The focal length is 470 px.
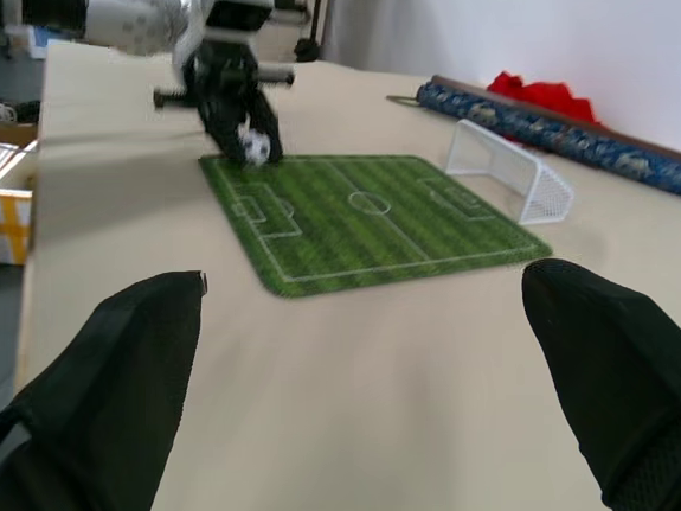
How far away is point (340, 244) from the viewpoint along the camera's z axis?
0.308 meters

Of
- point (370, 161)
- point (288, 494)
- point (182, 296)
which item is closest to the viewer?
point (182, 296)

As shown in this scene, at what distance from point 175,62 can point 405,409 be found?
33.9cm

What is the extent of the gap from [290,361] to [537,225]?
10.92 inches

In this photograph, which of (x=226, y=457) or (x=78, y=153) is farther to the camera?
(x=78, y=153)

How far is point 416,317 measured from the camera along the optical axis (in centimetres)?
25.8

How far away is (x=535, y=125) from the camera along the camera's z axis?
2.033 ft

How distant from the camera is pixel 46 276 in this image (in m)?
0.232

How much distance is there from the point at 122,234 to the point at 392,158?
0.286m

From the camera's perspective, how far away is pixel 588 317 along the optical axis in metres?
0.076

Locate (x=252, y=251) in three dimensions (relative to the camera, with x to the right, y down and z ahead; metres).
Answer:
(-0.053, -0.002, 0.283)

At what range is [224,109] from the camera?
0.371m

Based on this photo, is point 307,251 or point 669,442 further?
point 307,251

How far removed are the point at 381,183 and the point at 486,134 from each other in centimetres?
10.4

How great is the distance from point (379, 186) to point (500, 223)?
0.107 metres

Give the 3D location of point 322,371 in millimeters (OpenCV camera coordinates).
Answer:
(-8, 52, 210)

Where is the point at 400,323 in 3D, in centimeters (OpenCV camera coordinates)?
(3.3, 3.7, 25.1)

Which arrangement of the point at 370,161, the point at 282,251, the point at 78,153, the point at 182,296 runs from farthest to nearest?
the point at 370,161 → the point at 78,153 → the point at 282,251 → the point at 182,296

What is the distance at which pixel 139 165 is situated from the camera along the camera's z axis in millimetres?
360

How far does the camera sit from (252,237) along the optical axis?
0.296 m

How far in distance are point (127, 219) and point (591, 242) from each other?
0.361 m

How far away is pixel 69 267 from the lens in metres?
0.242

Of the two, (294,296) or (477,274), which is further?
(477,274)
